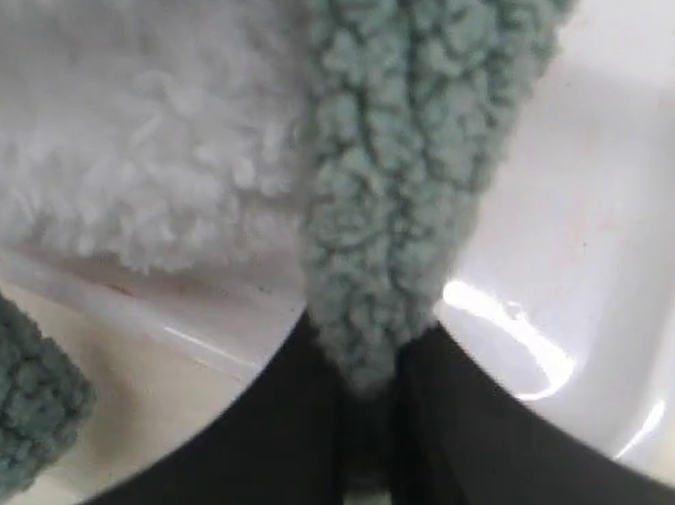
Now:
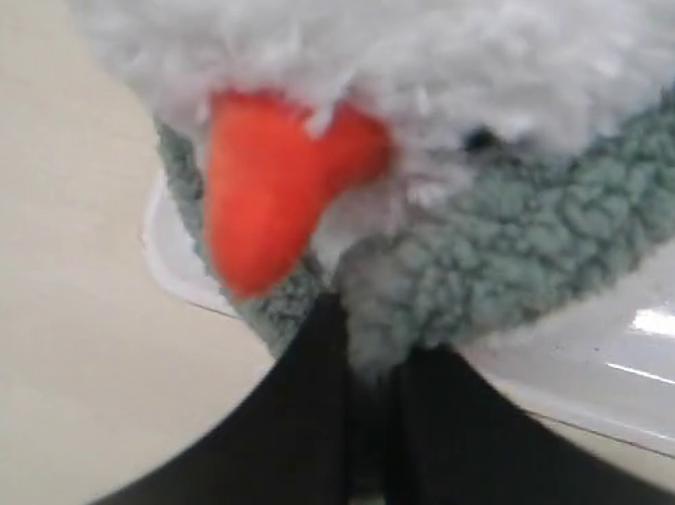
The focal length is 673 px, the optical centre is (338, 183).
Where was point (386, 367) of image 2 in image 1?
on the gripper
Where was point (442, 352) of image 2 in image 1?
on the gripper
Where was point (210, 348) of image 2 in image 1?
out of view
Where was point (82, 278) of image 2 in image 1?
out of view
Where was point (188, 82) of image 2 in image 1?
out of view
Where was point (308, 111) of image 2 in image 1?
out of view
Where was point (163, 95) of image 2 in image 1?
out of view
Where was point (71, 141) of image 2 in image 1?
out of view
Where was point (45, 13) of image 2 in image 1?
out of view
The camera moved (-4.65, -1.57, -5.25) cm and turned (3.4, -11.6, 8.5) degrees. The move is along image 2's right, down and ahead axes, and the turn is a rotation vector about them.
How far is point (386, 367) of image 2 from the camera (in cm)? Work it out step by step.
Same point in image 1: it moves with the camera, so can't triangulate
Depth by eye ≈ 9.2 cm
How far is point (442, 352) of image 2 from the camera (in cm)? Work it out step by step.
Same point in image 1: it moves with the camera, so can't triangulate
Depth by eye ≈ 9.2 cm
